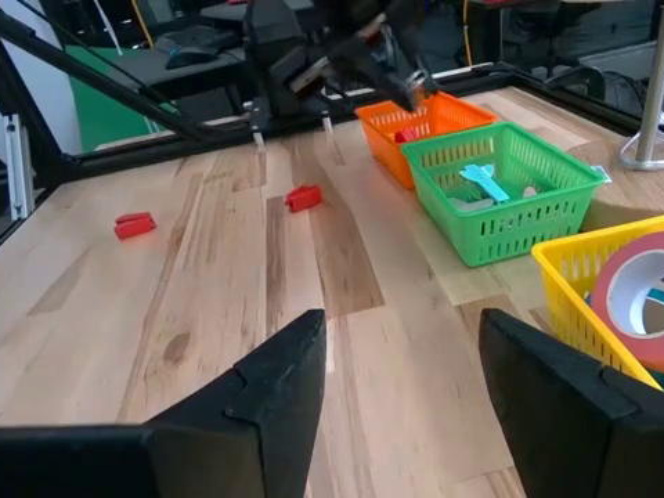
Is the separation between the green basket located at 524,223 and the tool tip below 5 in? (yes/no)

No

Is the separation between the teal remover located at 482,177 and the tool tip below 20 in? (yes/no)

Yes

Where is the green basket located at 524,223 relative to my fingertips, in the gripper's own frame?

4.0 in right, 1.6 in down, 8.4 in forward

